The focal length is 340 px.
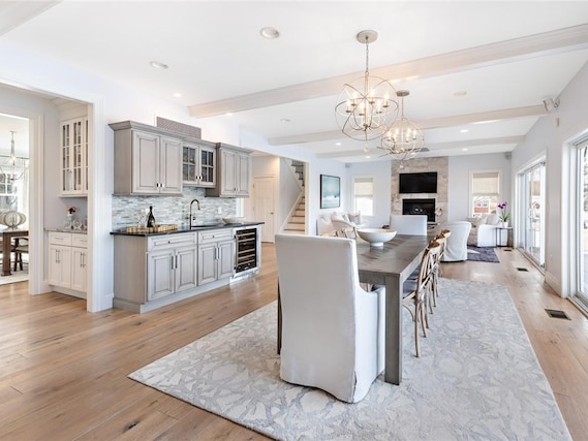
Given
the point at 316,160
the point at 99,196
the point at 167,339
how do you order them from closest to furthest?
the point at 167,339 → the point at 99,196 → the point at 316,160

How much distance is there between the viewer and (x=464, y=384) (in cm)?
223

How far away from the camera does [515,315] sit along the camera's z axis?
3.59m

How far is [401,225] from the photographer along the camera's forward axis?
17.6ft

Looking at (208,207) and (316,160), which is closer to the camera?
(208,207)

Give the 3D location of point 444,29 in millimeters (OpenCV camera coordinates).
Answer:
(1265, -1604, 2810)

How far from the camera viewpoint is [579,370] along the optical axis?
2.42m

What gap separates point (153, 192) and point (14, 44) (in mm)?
1843

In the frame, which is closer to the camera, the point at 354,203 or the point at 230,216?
the point at 230,216

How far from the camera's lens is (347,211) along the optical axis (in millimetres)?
12023

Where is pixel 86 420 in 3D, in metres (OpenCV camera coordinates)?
(-1.16, 1.12, 1.88)

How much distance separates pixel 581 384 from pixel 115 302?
4410mm

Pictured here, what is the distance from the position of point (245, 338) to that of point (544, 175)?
5.87m

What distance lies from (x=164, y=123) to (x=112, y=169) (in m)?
1.04

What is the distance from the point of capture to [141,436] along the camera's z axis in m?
1.75

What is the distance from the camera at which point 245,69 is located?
3.68 meters

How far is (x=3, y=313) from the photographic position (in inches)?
146

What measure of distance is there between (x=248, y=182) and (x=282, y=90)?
1.97 meters

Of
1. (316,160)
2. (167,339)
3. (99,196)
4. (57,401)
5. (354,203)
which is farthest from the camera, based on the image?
(354,203)

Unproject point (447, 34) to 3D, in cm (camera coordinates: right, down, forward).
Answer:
(133, -161, 290)

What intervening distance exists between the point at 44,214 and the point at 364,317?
457 centimetres

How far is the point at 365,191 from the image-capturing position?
38.8 ft

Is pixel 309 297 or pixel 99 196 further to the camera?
pixel 99 196
